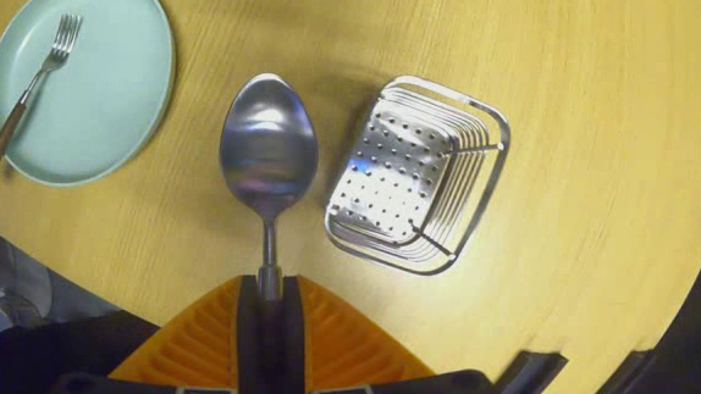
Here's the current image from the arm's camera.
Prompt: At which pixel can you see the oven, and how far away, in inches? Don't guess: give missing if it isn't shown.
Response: missing

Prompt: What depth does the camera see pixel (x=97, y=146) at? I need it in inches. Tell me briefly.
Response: Around 10.7 inches.

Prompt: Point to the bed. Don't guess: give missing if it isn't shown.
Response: missing

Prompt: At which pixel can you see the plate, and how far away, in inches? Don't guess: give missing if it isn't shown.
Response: (x=106, y=100), 10.7 inches

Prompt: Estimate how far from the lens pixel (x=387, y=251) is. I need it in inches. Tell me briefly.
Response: 11.5 inches.

